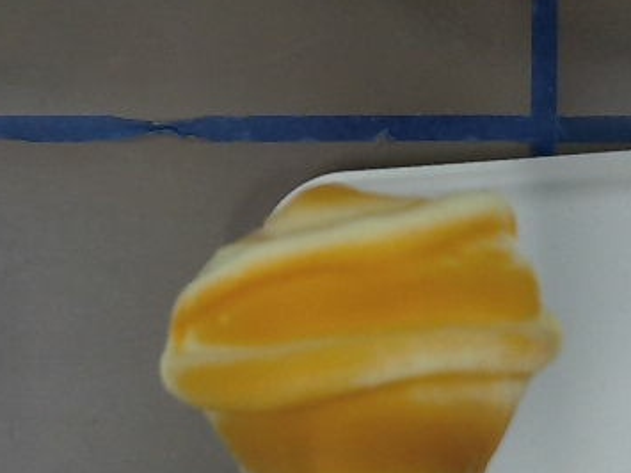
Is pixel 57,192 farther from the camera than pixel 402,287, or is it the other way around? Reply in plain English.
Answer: Probably pixel 57,192.
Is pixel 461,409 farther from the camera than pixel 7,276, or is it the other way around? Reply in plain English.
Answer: Probably pixel 7,276.
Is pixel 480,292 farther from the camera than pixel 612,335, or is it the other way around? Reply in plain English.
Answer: Probably pixel 612,335.
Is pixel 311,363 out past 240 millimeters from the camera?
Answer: no
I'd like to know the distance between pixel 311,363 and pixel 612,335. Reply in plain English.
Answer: Around 236 millimeters.
